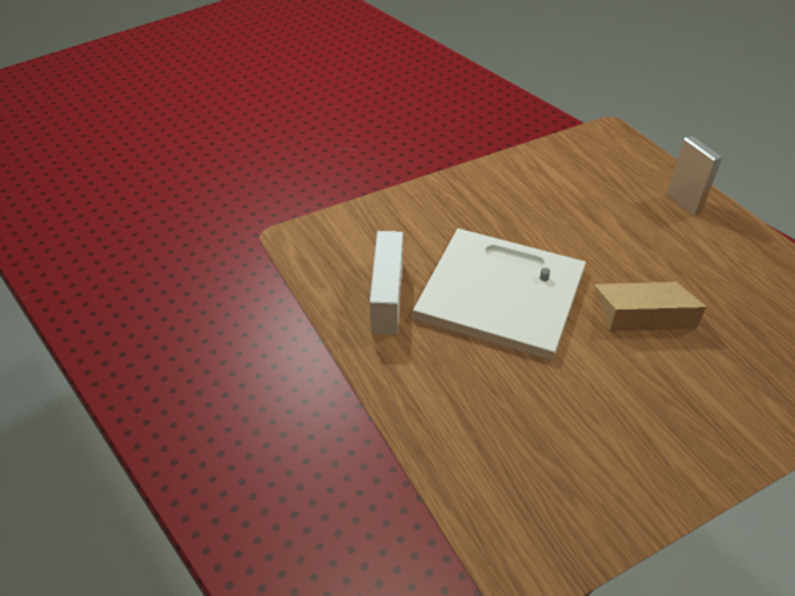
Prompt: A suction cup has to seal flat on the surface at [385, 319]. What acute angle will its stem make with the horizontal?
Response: Roughly 0°.

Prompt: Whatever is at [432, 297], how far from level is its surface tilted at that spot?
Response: Roughly 0°.

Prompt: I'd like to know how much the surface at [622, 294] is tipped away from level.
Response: Roughly 25°.

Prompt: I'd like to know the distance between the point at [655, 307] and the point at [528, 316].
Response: Roughly 0.092 metres.

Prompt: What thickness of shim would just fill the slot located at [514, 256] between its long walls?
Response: Roughly 0.015 metres.

